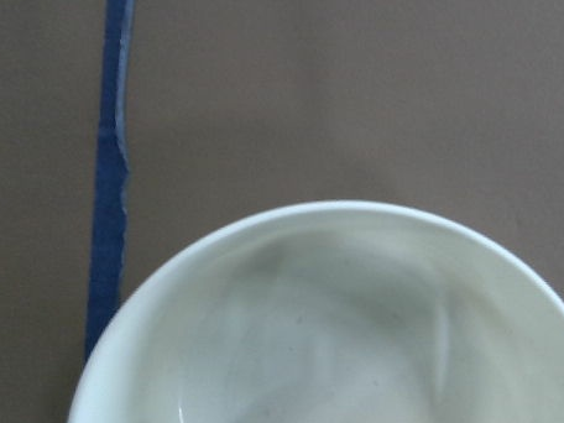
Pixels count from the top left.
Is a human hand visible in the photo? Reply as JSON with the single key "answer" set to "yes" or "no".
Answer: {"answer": "no"}
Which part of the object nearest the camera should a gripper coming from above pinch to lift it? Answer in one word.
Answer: Rim
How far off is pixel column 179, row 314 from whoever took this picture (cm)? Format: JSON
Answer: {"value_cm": 16.4}
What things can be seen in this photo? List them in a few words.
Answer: white bowl, blue strip, brown surface
